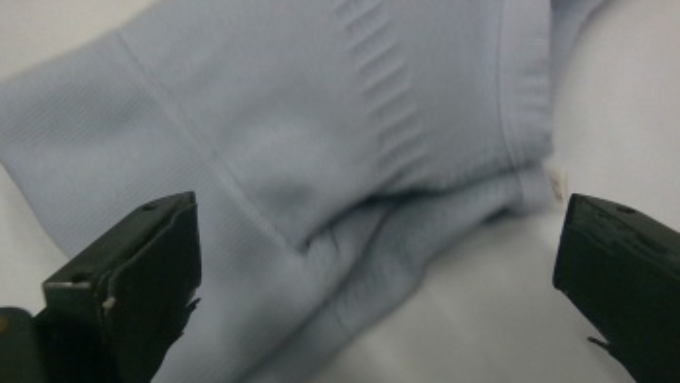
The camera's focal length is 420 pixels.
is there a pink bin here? no
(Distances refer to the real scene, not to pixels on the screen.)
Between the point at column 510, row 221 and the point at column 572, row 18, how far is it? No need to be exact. The distance of the point at column 572, row 18 from the point at column 510, row 221 is about 111 millimeters.
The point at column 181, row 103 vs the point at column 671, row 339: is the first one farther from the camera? yes
